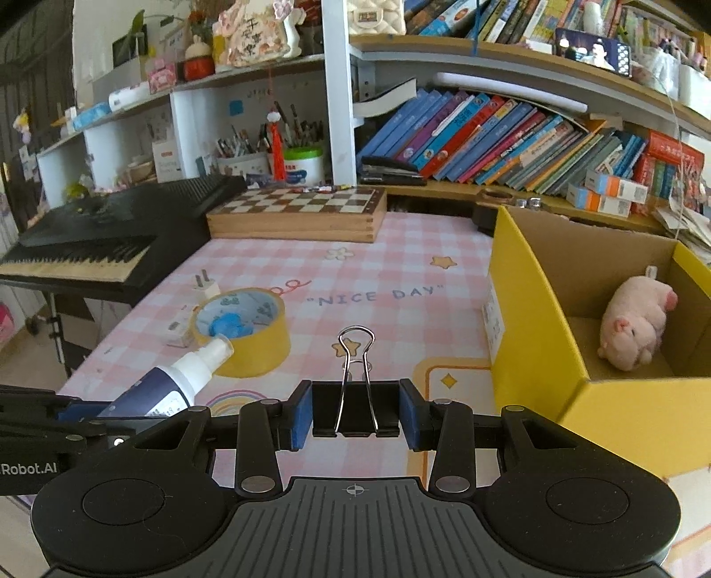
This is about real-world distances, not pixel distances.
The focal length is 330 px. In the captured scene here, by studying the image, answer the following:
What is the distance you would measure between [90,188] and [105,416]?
3.695 feet

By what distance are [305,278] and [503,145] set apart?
0.47 metres

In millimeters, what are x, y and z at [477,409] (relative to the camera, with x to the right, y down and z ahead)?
(94, 80, 240)

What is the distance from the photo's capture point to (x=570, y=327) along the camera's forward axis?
1.016 ft

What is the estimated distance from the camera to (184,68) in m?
0.52

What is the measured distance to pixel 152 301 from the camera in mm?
383

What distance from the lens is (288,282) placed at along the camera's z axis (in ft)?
1.32

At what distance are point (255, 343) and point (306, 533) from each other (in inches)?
9.30

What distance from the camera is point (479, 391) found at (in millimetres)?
255

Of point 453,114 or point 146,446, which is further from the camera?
point 453,114

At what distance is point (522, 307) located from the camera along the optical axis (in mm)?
202

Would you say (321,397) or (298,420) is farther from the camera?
(321,397)

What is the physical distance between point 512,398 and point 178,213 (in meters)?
0.60

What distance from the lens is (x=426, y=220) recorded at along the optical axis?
0.55 m

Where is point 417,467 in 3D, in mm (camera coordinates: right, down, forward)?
(41, 108, 205)

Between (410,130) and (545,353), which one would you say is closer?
(545,353)

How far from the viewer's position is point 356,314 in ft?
1.13

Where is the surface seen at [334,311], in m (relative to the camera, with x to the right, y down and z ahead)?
(-0.025, 0.004, 0.353)

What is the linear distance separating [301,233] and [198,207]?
0.22 m

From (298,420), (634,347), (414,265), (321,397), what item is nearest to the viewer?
(298,420)

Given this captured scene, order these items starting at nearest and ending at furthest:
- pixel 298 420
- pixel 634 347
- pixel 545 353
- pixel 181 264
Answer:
pixel 298 420, pixel 545 353, pixel 634 347, pixel 181 264

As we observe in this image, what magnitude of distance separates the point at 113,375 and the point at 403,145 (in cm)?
61.9

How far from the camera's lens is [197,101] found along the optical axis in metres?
0.66
